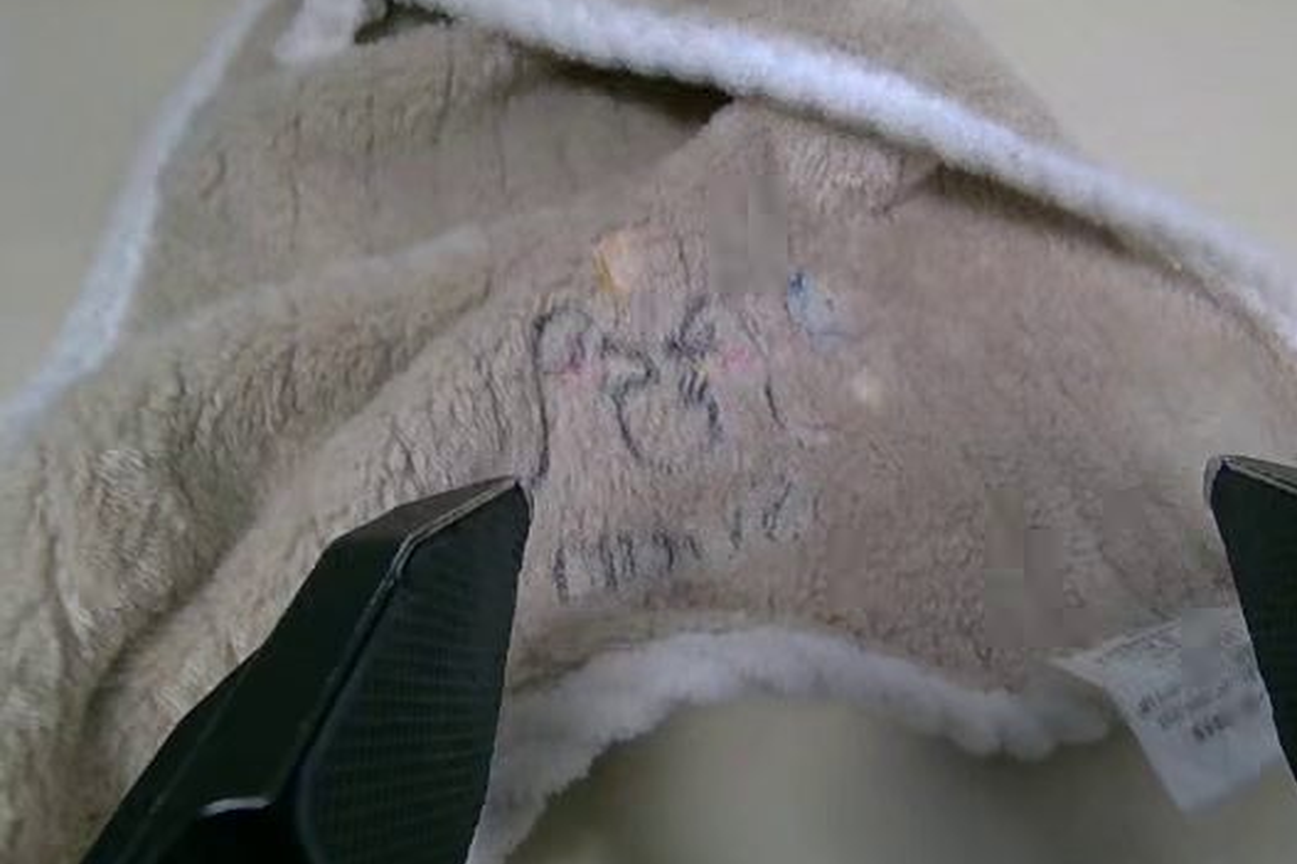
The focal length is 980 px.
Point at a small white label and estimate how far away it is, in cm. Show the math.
Location: (1189, 700)
Endpoints: (1147, 632), (1206, 804)
Span in the image = sqrt((1206 - 1147)**2 + (804 - 632)**2) = 182 px
True span ~ 2.3 cm
Depth = focal length * true span / span in the image = 980 * 2.3 / 182 = 12.4 cm
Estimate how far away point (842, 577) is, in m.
0.13
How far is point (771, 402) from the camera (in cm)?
14.6
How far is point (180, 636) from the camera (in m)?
0.10
